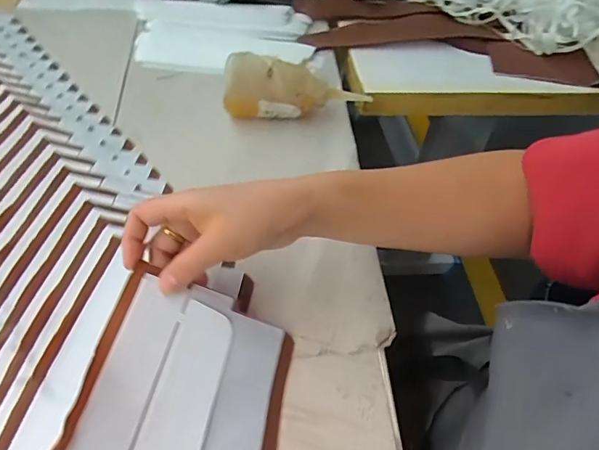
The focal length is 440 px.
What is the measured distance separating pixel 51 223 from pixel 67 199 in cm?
3.0

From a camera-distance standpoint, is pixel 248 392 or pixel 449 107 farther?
pixel 449 107

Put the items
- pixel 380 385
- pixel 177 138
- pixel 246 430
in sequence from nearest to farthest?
pixel 246 430 → pixel 380 385 → pixel 177 138

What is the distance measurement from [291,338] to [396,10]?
0.574 m

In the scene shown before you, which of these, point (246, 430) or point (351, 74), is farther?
point (351, 74)

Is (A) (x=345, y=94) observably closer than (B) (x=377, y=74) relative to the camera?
Yes

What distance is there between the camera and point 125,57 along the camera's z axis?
22.25 inches

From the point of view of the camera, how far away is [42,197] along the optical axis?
0.394m

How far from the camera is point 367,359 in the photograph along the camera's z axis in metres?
0.321

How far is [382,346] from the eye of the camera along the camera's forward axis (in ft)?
1.067

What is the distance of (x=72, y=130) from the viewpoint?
0.461 metres

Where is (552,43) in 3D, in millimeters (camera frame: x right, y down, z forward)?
(353, -252, 614)

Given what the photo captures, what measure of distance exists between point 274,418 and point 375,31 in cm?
55.2

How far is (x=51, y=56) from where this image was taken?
0.557m

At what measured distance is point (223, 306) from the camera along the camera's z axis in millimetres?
312

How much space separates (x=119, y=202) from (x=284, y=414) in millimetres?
239

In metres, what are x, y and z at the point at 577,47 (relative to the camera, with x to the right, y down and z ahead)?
(0.392, -0.250, 0.622)

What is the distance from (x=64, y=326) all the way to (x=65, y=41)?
434 millimetres

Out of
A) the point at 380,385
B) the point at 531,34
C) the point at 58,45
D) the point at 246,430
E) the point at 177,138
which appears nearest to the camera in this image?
the point at 246,430

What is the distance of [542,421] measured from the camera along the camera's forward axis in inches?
7.43

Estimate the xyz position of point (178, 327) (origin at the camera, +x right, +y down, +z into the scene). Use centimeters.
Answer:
(-8.1, 6.8, 29.4)

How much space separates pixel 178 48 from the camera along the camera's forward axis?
579 millimetres

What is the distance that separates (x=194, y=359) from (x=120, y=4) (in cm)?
57.7
